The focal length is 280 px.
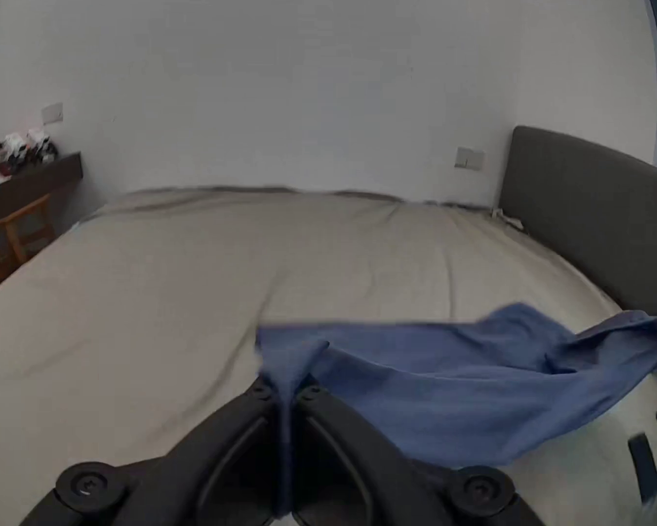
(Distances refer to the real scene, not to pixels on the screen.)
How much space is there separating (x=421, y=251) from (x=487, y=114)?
885 mm

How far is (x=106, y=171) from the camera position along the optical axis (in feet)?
3.35

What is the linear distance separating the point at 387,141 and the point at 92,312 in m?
1.21

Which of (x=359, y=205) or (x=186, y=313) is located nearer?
(x=186, y=313)

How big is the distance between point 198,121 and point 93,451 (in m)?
1.19

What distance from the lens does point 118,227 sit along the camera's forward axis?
2.426 feet

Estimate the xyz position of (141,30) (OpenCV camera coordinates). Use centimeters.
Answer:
(-76.7, -102.5, 72.0)

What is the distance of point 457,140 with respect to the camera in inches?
45.47

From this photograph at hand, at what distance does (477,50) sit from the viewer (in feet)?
3.06

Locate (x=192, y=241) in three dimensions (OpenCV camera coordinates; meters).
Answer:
(-0.376, -0.058, 0.707)

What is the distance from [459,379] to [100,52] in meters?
1.68

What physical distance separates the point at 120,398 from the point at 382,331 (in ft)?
1.39

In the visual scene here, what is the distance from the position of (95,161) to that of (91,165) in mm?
37

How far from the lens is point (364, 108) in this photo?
105.5 centimetres

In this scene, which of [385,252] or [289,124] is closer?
[385,252]

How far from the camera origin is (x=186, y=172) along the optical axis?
3.612 ft

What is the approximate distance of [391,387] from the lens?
305 mm

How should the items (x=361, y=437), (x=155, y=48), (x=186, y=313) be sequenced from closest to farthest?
(x=361, y=437) < (x=186, y=313) < (x=155, y=48)

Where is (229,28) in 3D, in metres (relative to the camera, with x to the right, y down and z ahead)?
(-0.362, -0.956, 0.808)

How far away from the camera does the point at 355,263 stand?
70.5cm

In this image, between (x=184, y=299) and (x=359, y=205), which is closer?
(x=184, y=299)

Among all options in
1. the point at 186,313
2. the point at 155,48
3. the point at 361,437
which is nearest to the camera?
the point at 361,437

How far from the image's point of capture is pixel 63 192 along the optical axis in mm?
1021
